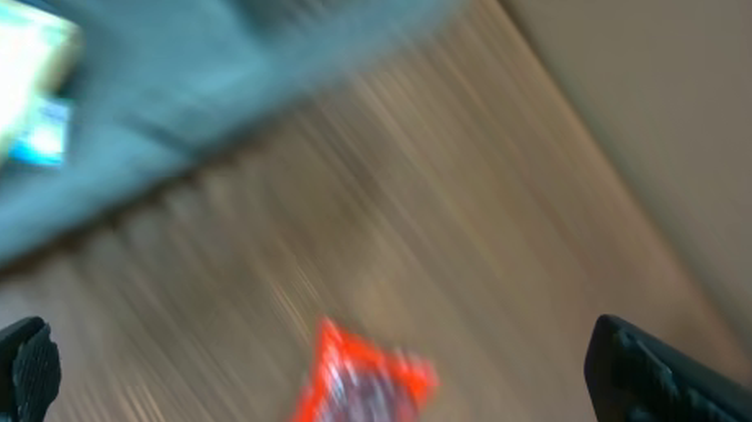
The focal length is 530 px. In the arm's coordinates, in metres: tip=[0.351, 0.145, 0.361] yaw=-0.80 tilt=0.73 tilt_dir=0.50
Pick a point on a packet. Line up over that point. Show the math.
Packet: pixel (357, 390)
Spot straight below the gripper: (216, 300)
Offset right in the picture ≈ 0.124 m
Offset up in the picture ≈ -0.075 m
Picture right, in the arm's axes = (cos(yaw), sin(yaw)) = (cos(-0.80), sin(-0.80)) = (0.697, -0.717)
Picture up, in the arm's axes = (-sin(yaw), cos(yaw)) = (0.717, 0.697)
Move = offset right × picture right + offset up × picture up = 0.124 × (0.697, -0.717) + (-0.075) × (0.717, 0.697) = (0.033, -0.141) m
New position = tip + move = (0.351, 0.145) + (0.033, -0.141) = (0.384, 0.004) m
Length of the move = √(0.033² + (-0.141)²) = 0.145 m
Lined up before moving (within 0.02 m)? 0.145 ≥ 0.02, so no
